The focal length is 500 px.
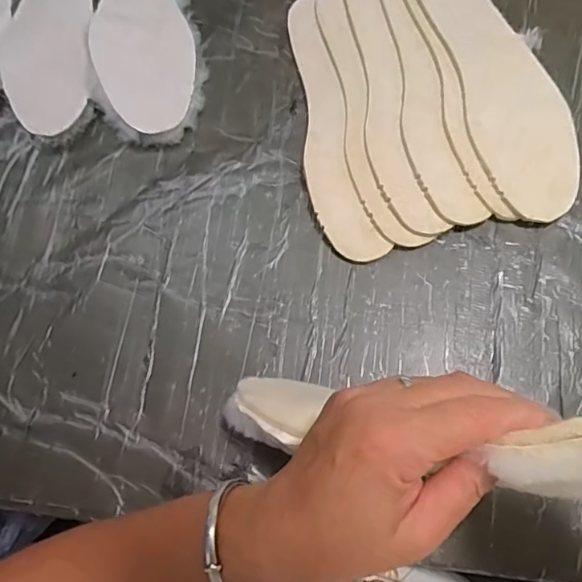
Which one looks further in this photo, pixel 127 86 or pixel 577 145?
pixel 127 86

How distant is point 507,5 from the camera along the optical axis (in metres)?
0.48

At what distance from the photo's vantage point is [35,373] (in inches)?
16.52

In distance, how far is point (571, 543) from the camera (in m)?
0.34

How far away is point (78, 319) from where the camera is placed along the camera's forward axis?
0.44 meters

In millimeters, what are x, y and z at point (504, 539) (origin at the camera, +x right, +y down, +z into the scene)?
(157, 183, 344)

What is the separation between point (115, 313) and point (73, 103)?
200 millimetres

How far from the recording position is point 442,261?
16.37 inches

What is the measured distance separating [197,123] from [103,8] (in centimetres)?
15.0

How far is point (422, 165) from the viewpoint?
1.375 feet

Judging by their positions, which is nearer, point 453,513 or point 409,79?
point 453,513

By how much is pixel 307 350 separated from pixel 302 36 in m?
0.30

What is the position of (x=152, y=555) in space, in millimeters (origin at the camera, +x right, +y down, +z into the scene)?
(-72, 138, 252)

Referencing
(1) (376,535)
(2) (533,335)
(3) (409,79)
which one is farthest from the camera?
(3) (409,79)

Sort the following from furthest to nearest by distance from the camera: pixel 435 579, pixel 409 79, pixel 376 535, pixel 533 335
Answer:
pixel 409 79, pixel 533 335, pixel 435 579, pixel 376 535

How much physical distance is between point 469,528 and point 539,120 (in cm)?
34.0

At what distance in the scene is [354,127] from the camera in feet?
1.46

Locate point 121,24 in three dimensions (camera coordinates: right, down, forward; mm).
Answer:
(-155, -244, 490)

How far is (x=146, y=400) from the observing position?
40.8 centimetres

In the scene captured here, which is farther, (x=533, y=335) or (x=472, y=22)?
(x=472, y=22)

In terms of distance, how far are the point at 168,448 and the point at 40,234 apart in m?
0.23

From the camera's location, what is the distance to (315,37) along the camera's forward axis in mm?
485

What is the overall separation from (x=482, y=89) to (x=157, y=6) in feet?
1.01
